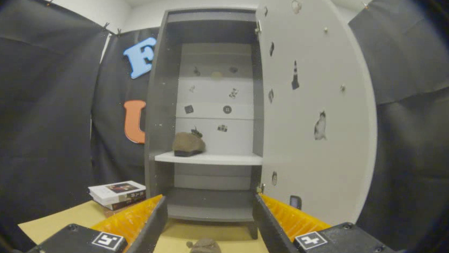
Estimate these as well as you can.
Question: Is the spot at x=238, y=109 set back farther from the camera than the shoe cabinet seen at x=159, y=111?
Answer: Yep.

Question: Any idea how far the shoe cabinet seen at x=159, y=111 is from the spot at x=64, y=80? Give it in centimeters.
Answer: Somewhere around 80.7 centimeters.

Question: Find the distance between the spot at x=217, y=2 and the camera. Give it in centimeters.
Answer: The depth is 142.2 centimeters.

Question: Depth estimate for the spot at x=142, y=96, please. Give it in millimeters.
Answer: Around 969 millimeters.

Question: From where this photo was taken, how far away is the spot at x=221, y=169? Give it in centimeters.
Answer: Approximately 69.8 centimeters.

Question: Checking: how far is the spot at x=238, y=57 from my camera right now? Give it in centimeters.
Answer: I'd say 78.1 centimeters.

